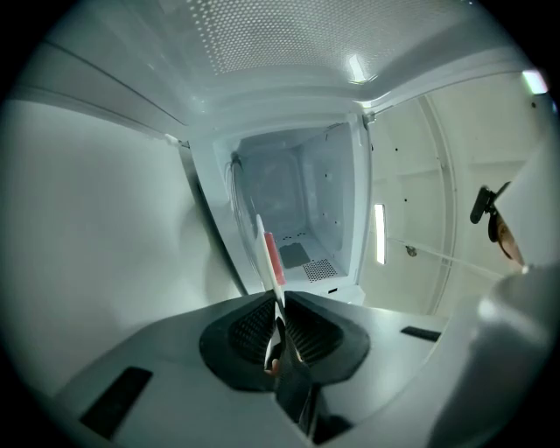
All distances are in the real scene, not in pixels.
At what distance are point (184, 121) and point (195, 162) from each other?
0.06 metres

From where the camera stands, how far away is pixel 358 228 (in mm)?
206

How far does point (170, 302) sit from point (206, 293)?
2.25 inches

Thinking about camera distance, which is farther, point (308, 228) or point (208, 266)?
point (308, 228)

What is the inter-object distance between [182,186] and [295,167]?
1.087 feet

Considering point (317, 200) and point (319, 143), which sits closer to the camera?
point (319, 143)

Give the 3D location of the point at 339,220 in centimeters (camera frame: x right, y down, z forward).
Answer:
(13.5, -1.4, 27.9)

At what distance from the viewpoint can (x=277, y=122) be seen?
13.1 centimetres

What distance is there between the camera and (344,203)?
21.1cm

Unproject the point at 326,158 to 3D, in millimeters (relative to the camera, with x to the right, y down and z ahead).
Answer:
(97, -136, 239)

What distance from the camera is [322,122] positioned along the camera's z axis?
5.61 inches

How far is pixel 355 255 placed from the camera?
231 mm

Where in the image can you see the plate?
(265, 261)

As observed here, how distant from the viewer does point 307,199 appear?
41.6cm

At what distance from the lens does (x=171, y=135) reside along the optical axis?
8.7 cm

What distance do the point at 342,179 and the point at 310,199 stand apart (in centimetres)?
20.8

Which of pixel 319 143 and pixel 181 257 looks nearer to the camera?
pixel 181 257

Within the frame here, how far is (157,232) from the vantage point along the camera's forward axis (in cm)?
8.8
